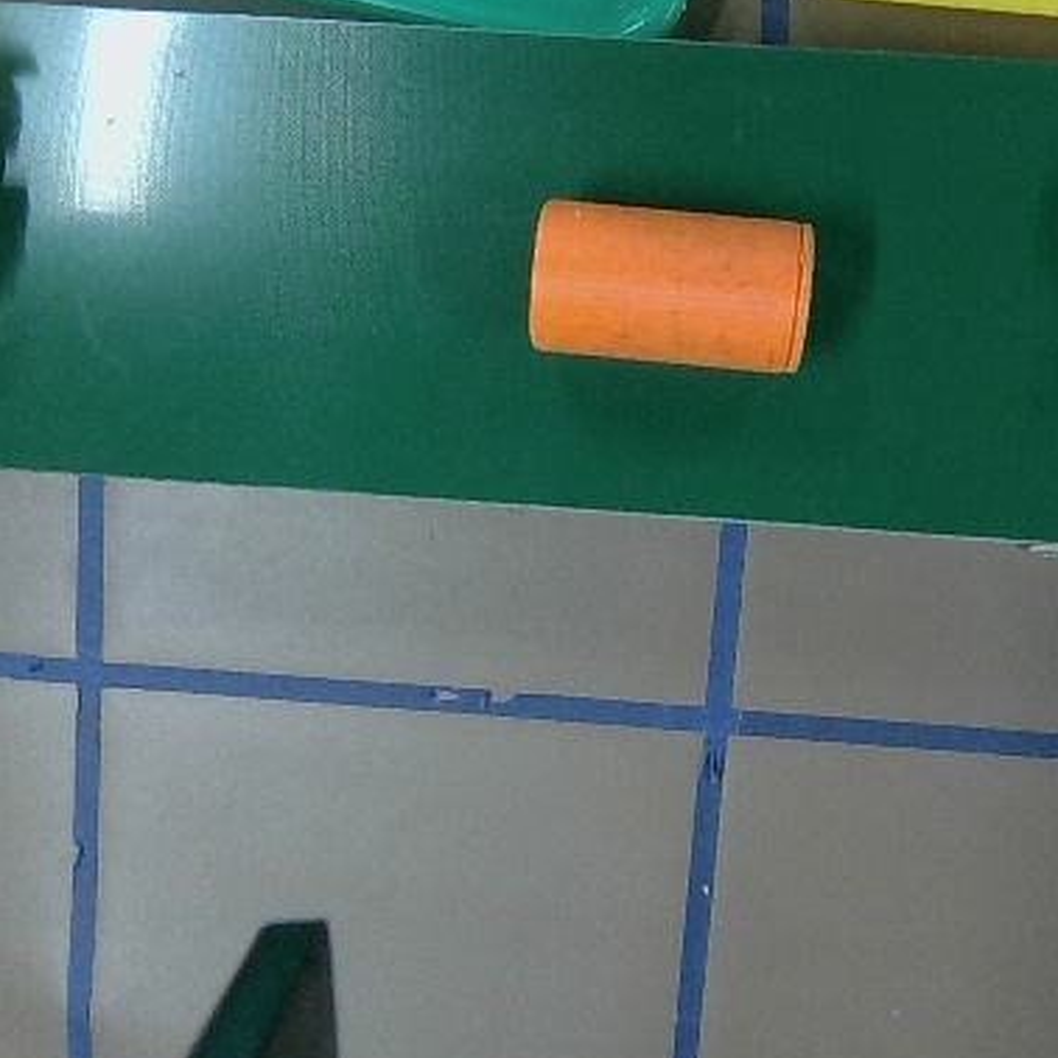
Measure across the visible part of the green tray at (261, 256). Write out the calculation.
Physical size ≈ 14.6 cm
Opposite edges: (555, 506), (587, 40)
Apparent size = √((587 - 555)² + (506 - 40)²) = 467 px
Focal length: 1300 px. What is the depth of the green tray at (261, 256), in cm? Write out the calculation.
Depth = focal length × physical size / apparent size = 1300 × 14.6 / 467 = 40.6 cm
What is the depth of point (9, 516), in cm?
50.1
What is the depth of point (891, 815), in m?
0.503
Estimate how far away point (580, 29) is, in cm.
44.7
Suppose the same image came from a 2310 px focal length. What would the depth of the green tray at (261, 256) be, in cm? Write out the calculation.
Depth = focal length × physical size / apparent size = 2310 × 14.6 / 467 = 72.2 cm
